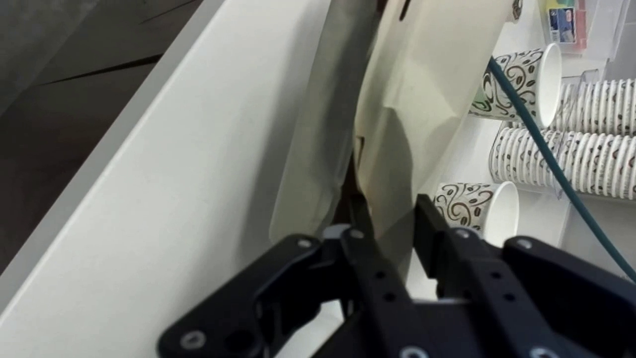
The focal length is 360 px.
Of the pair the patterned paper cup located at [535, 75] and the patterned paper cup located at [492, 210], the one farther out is the patterned paper cup located at [535, 75].
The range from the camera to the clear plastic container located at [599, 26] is 29.2 in.
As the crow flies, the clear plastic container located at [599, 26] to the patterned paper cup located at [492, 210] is 27.2 in.
